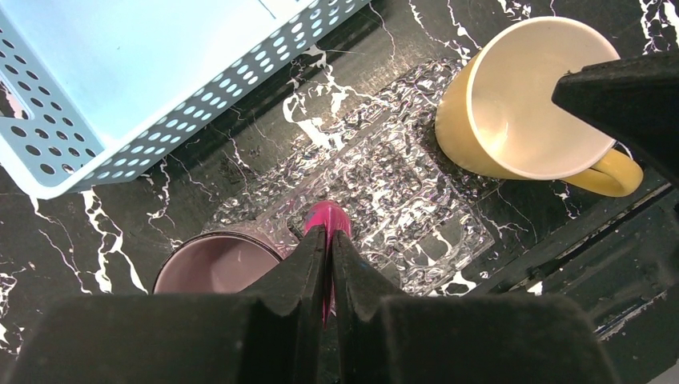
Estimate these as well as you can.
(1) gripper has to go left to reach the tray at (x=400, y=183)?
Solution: No
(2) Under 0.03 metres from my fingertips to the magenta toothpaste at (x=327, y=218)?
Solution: Yes
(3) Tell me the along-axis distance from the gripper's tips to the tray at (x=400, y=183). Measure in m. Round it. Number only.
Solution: 0.10
